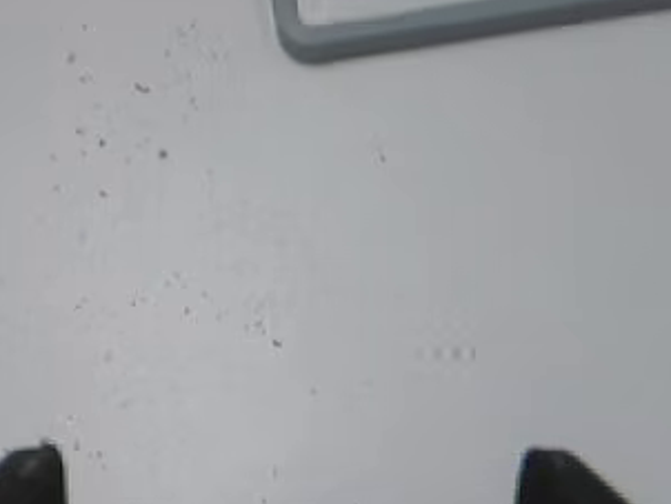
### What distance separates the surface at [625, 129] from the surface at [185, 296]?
I'd say 151mm.

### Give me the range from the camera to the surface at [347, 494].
The surface at [347, 494] sits about 319mm away.

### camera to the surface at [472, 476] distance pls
Roughly 322mm.

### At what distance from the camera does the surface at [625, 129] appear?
The depth is 359mm.

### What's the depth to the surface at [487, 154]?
Somewhere near 356mm.

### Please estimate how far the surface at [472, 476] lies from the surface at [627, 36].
My estimate is 156mm.

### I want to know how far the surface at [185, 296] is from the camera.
Somewhere near 338mm.

